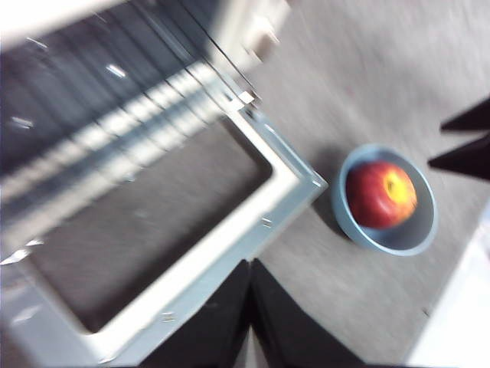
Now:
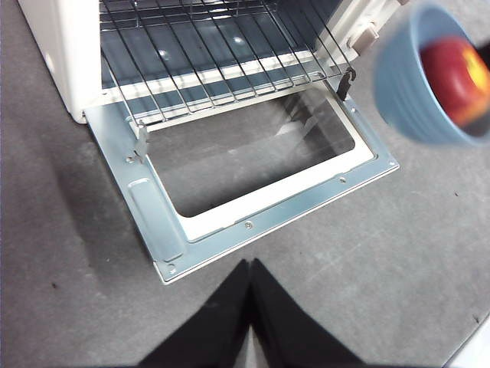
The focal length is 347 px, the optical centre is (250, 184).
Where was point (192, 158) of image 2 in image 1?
[96, 238]
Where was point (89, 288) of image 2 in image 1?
out of view
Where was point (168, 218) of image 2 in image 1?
[72, 346]
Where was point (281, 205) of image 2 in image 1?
[201, 280]
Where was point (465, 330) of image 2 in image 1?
[415, 327]
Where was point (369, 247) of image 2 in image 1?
[310, 273]
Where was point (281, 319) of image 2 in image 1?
on the gripper
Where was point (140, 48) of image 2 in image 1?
out of view
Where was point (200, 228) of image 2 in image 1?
[112, 344]
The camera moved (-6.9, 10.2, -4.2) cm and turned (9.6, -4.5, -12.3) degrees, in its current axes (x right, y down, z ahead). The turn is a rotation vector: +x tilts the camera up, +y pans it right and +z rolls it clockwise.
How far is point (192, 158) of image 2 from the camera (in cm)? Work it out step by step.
Match in image 1: (96, 238)
Lens distortion: small
With the camera's turn undone = (96, 238) rotated by (-9.6, 4.5, 12.3) degrees = (109, 265)
Disparity in y = 265 - 158 = 107 px
Pixels from centre = 265 - 184 = 81 px
Depth = (focal length * move down - pixels from centre * move ahead) / disparity = (347 * 10.2 - 81 * (-4.2)) / 107 = (3539.4 - (-340.2)) / 107 = 3879.6 / 107 = 36.3 cm
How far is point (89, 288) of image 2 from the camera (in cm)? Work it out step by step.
Match in image 1: out of view, so can't triangulate
Estimated depth: about 28.0 cm
